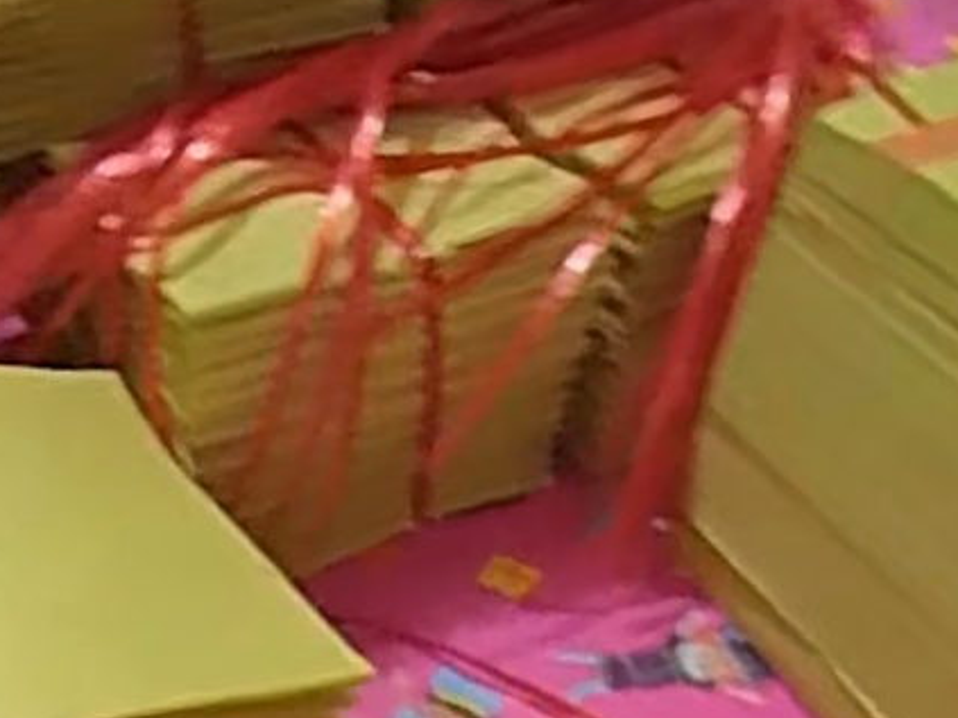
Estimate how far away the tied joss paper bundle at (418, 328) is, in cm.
61.7
